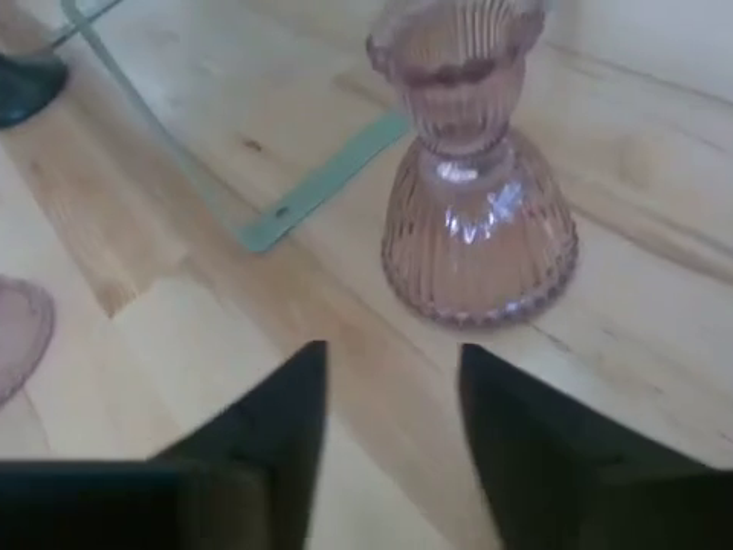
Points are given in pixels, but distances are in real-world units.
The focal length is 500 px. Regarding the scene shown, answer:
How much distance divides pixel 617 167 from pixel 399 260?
3.52 inches

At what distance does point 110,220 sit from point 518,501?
238 mm

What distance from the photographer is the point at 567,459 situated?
0.208 ft

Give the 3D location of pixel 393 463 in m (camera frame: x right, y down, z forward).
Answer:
(0.008, 0.056, 0.149)

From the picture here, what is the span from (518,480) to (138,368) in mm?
163

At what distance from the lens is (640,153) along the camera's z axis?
190mm

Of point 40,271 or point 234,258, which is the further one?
point 40,271

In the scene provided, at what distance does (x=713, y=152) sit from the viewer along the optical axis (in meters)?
0.182

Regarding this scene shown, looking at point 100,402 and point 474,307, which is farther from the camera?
point 100,402

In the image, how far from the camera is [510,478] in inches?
3.14

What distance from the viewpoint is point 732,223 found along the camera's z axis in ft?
0.544

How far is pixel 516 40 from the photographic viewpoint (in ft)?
0.362

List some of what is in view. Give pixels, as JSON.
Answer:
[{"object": "pink glass holder", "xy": [477, 207]}]

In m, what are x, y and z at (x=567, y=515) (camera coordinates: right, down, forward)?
(0.026, 0.031, 0.064)

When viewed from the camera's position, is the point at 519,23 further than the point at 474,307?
No

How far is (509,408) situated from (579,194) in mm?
131

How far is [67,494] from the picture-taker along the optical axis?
35 mm

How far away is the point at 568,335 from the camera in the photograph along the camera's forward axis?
15.9 cm
